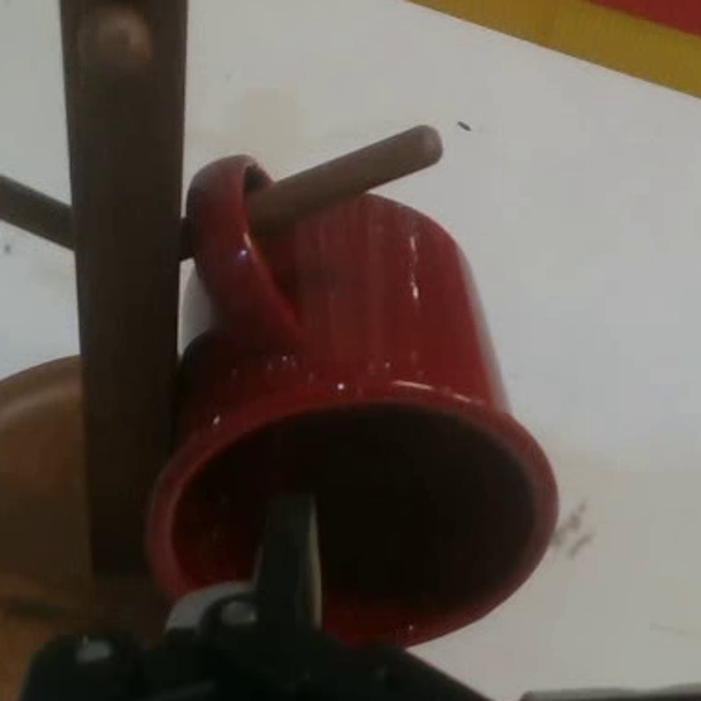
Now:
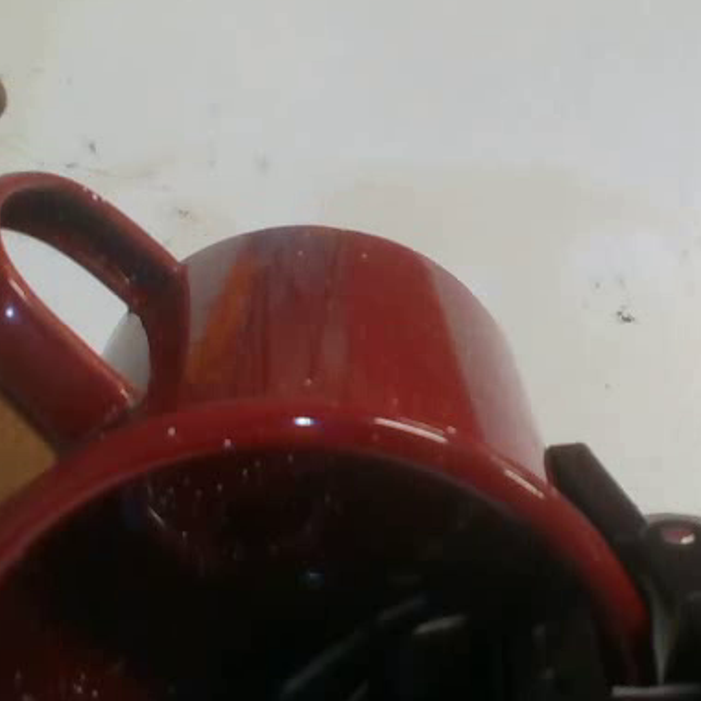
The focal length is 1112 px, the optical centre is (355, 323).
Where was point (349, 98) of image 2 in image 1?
[537, 251]
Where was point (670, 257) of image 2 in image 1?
out of view
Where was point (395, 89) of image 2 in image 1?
[576, 247]
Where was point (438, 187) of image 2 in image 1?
[619, 328]
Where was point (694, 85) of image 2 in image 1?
out of view
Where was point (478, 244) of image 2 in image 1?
[659, 377]
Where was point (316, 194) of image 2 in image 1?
[514, 324]
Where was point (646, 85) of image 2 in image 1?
out of view
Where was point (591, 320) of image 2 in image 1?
out of view
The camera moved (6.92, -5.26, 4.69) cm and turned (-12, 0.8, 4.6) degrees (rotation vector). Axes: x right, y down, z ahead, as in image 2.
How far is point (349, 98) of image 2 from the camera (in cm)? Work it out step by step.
Match in image 1: (537, 251)
Lens distortion: small
Without the rotation = (537, 251) rotated by (12, -0.8, -4.6) degrees = (511, -4)
Parallax in x = 511 - 349 = 162 px
Pixels from centre = 511 - 355 = 156 px
Depth = (focal length * move right - pixels from centre * move ahead) / parallax = (1112 * 6.92 - 156 * 4.69) / 162 = (7695.04 - 731.64) / 162 = 6963.4 / 162 = 43.0 cm
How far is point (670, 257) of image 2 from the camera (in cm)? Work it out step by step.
Match in image 1: out of view, so can't triangulate
Depth ~ 40.1 cm
